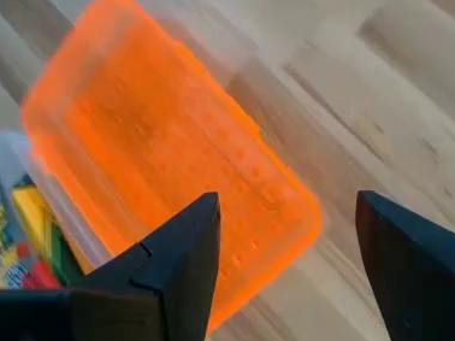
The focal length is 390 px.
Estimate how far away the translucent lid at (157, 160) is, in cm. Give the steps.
Real size ≈ 23.7 cm
Edge pixels: (59, 50), (267, 284)
Size in the image = √((267 - 59)² + (284 - 50)²) = 313 px
Depth = focal length · real size / size in the image = 390 · 23.7 / 313 = 29.5 cm
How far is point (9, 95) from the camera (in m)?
0.338
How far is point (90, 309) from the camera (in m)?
0.037
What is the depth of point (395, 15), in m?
0.236
